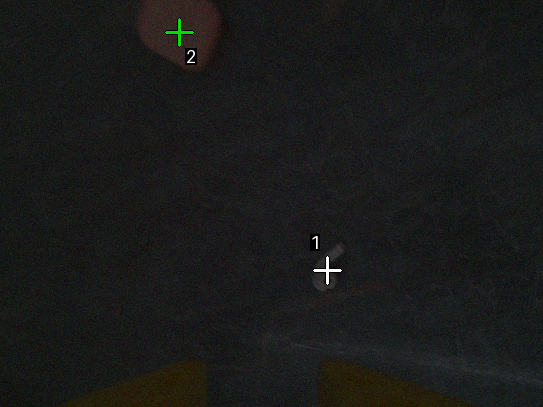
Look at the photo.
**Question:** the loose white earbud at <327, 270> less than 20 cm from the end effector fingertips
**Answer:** yes

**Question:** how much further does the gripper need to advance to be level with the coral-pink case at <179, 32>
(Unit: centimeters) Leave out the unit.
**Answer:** 21.2

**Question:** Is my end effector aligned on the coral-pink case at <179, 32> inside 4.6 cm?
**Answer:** no

